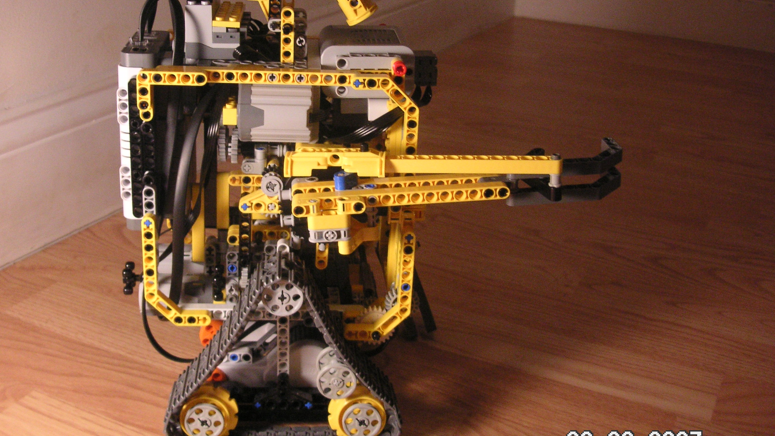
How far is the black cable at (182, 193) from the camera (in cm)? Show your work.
Edge pixels: (203, 96), (169, 297)
Actual size ≈ 12.5 cm
Apparent size = √((203 − 169)² + (297 − 96)²) = 204 px
Focal length ≈ 930 px
Depth = focal length × actual size / apparent size = 930 × 12.5 / 204 = 57.0 cm
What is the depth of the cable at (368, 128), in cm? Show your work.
Edge pixels: (334, 142), (401, 109)
Actual size ≈ 4.6 cm
Apparent size = √((401 − 334)² + (142 − 109)²) = 75 px
Depth = focal length × actual size / apparent size = 930 × 4.6 / 75 = 57.0 cm
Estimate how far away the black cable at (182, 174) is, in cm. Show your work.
Edge pixels: (205, 92), (172, 257)
Actual size ≈ 10.7 cm
Apparent size = √((205 − 172)² + (257 − 92)²) = 168 px
Depth = focal length × actual size / apparent size = 930 × 10.7 / 168 = 59.2 cm
